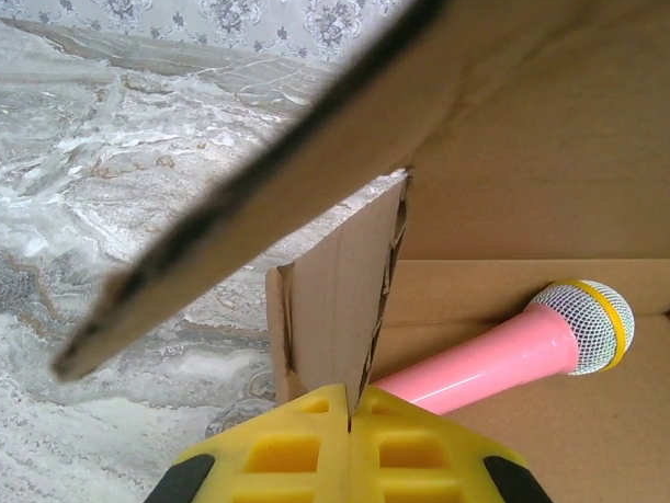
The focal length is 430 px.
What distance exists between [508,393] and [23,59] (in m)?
0.492

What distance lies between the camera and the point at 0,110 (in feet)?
1.125

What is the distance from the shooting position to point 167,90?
0.402 meters

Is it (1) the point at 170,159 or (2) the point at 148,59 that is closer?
(1) the point at 170,159

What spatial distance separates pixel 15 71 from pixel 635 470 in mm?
537

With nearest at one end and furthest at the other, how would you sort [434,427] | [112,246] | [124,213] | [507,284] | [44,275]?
[434,427] → [507,284] → [44,275] → [112,246] → [124,213]

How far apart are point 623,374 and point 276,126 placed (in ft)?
1.046

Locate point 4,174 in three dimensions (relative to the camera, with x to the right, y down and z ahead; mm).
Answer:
(-225, -52, 294)

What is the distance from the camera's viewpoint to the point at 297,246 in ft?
0.951

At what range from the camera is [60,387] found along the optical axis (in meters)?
0.203

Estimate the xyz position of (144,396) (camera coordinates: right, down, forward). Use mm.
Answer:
(-91, 69, 206)

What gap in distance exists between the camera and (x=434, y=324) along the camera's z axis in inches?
9.58

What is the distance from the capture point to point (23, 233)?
262 millimetres

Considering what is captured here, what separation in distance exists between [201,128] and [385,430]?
348 mm

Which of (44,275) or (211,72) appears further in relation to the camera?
(211,72)

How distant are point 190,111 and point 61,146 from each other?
0.351 feet

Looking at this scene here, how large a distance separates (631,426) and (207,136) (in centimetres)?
35.1

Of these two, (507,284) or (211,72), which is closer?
(507,284)

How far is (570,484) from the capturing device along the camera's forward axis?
19.7cm

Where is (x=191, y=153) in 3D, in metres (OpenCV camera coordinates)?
(-0.113, -0.077, 0.341)

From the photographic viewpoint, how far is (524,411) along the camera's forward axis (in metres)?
0.221

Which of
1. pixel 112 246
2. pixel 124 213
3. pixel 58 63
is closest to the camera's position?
pixel 112 246

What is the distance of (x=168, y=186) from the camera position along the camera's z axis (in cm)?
31.0
